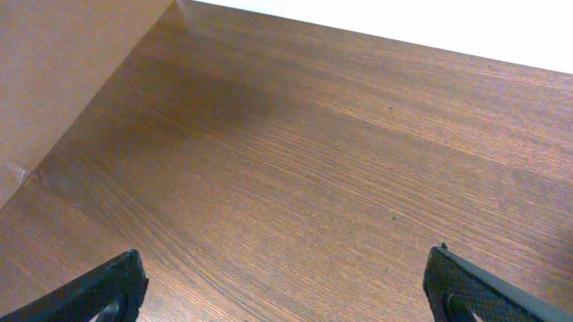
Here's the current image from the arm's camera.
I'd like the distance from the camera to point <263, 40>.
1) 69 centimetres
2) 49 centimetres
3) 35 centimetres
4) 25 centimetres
2
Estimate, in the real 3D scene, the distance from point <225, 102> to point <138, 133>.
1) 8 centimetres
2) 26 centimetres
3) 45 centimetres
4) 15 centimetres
4
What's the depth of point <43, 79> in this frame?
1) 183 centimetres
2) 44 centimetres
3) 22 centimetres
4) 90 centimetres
2
